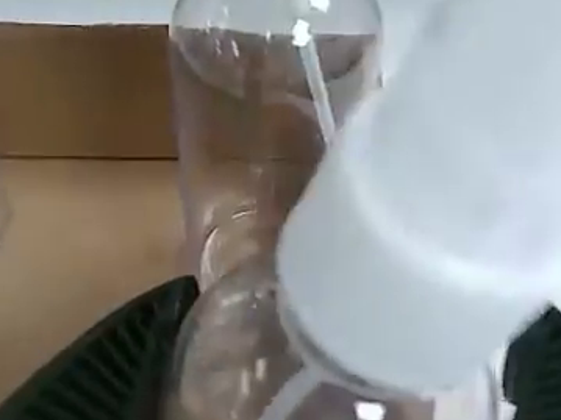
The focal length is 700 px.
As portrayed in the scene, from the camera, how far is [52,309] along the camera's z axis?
0.670 feet

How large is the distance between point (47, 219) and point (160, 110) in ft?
0.169

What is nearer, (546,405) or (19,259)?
(546,405)

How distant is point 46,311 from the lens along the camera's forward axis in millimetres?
204

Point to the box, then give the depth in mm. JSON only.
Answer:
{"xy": [42, 85], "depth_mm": 213}

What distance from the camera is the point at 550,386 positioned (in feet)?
0.327

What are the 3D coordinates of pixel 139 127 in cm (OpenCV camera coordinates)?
(-4.5, -2.7, 22.6)

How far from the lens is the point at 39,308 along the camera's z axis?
205 millimetres

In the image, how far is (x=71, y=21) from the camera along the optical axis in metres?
0.304

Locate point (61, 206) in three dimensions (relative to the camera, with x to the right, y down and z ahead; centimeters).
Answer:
(-7.2, -0.1, 23.0)

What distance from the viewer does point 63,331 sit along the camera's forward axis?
0.654ft

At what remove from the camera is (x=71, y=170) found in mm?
240

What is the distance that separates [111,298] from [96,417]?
0.380ft

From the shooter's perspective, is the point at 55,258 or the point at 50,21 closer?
the point at 55,258

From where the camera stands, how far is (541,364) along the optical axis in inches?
4.11

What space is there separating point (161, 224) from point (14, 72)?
6.3 centimetres

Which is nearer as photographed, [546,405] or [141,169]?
[546,405]
